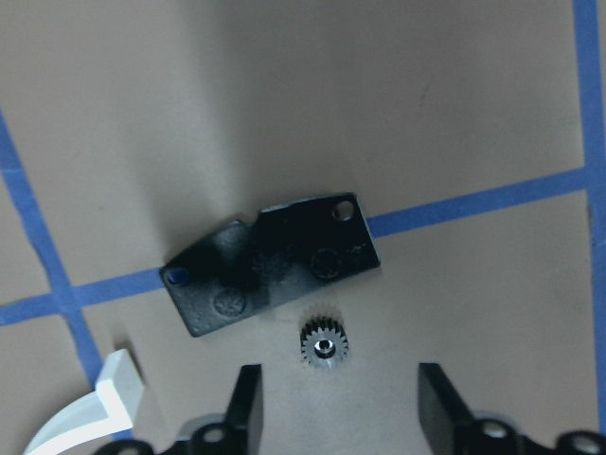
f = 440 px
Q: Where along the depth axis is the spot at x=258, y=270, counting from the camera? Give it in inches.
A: 7.3
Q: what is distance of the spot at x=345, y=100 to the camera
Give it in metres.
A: 0.180
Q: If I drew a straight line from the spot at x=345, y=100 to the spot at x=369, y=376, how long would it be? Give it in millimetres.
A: 129
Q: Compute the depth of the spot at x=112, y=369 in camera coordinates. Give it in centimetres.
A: 18.4
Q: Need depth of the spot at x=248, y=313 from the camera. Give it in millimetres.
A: 190
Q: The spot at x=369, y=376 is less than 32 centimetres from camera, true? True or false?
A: True.
